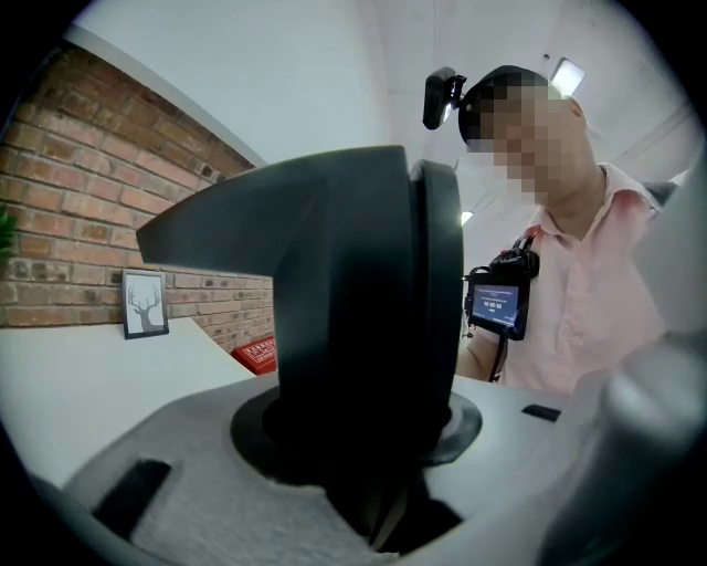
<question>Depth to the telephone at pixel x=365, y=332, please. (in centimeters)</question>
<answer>5.3 cm</answer>
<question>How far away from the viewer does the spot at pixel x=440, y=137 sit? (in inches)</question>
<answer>63.3 in</answer>
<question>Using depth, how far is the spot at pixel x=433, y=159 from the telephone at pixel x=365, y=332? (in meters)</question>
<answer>2.865 m</answer>
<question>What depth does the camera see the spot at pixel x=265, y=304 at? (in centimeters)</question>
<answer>95.3 cm</answer>
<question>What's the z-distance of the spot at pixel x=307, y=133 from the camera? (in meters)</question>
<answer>0.608 m</answer>
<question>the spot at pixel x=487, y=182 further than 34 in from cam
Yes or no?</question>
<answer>yes</answer>
